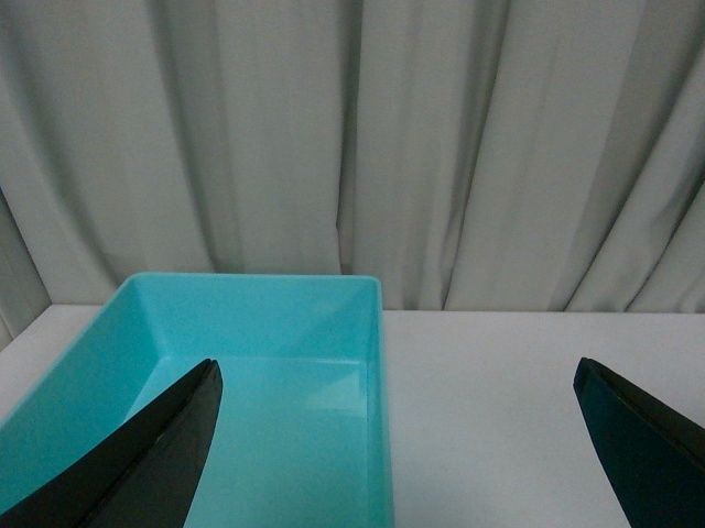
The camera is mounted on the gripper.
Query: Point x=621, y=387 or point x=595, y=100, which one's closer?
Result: Point x=621, y=387.
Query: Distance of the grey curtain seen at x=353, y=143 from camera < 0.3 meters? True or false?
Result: False.
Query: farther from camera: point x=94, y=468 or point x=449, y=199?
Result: Point x=449, y=199.
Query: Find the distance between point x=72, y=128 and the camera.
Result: About 0.425 meters.
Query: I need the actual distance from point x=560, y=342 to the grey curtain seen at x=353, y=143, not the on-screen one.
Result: About 0.320 meters.
